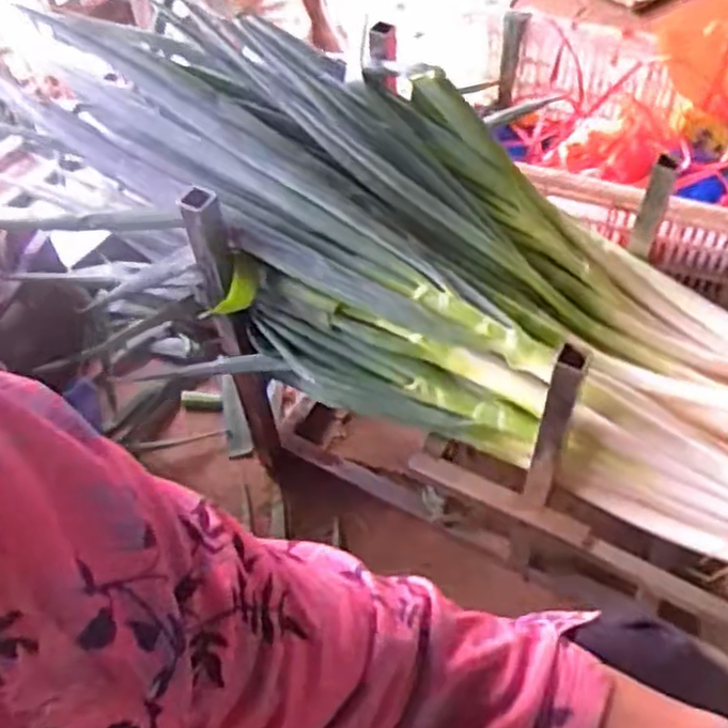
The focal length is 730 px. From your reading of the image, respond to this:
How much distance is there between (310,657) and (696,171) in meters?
0.829

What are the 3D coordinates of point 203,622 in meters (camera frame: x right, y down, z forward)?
(-0.056, 0.091, 0.275)

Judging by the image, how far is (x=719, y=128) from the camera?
91.5 cm

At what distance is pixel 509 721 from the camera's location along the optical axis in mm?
349

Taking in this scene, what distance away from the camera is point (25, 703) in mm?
217

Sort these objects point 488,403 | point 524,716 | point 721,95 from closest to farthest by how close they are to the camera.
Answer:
point 524,716
point 488,403
point 721,95

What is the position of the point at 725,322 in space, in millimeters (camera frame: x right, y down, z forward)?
(399, -46, 772)

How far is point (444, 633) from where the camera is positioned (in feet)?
1.178

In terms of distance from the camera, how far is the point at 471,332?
0.649 m

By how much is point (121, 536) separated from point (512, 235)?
1.928 ft

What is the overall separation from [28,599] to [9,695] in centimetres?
2.4

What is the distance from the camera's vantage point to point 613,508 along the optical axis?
0.733 meters

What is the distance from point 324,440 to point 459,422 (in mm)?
337

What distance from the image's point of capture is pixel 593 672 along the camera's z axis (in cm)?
35.9

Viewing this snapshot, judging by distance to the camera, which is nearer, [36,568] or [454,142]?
[36,568]

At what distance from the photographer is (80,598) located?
0.755ft

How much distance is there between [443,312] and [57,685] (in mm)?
480

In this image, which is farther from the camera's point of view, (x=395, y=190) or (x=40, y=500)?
(x=395, y=190)

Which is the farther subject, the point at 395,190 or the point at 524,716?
the point at 395,190

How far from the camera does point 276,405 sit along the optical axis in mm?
1070

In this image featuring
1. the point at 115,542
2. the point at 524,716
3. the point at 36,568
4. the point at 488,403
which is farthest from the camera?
the point at 488,403

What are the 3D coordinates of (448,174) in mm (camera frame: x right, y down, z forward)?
(91, -203, 762)

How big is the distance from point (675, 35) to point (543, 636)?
2.603 feet
